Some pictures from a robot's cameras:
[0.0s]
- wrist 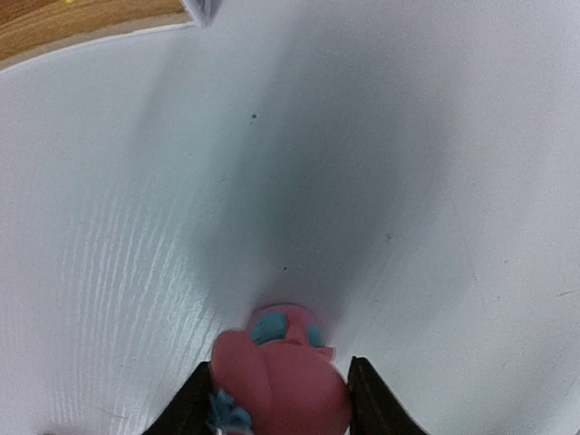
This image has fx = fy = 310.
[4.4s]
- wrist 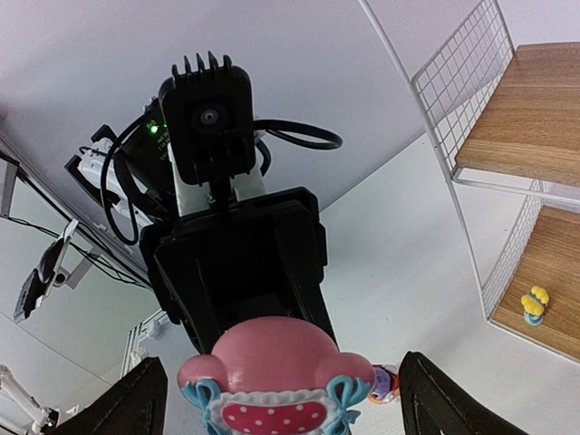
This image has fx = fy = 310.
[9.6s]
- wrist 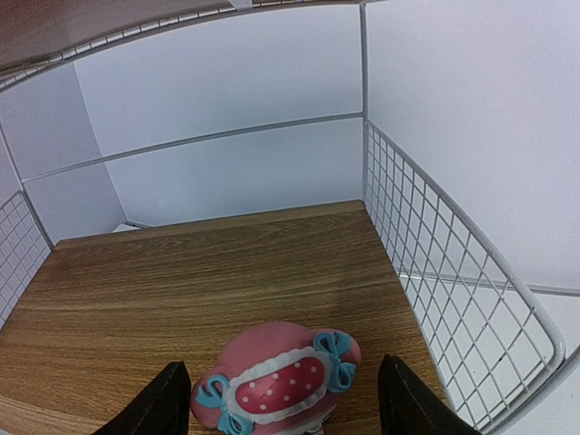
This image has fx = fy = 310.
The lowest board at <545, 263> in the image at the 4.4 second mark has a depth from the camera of 293 millimetres.
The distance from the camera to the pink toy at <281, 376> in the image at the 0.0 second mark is 73 millimetres.
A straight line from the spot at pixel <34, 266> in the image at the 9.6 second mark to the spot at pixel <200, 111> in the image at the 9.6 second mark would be 490 millimetres long.
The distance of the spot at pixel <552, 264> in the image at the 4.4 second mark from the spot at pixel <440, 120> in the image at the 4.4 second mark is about 458 millimetres.
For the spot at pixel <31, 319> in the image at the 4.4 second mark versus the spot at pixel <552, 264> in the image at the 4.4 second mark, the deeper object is the spot at pixel <31, 319> in the image at the 4.4 second mark.
